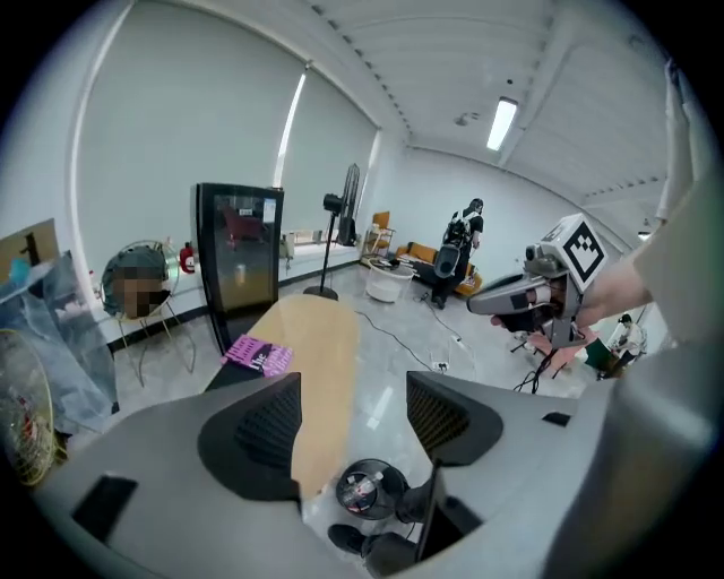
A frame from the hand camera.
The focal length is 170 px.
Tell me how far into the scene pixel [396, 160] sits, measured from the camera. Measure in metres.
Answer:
about 2.841 m
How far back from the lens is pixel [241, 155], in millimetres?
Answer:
about 1053 mm
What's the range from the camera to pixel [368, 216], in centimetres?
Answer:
about 293.8 cm
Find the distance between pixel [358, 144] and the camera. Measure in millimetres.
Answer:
about 2106 mm
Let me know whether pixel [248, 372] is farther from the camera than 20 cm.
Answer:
yes
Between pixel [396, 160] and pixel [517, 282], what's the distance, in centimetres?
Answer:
about 372.7 cm
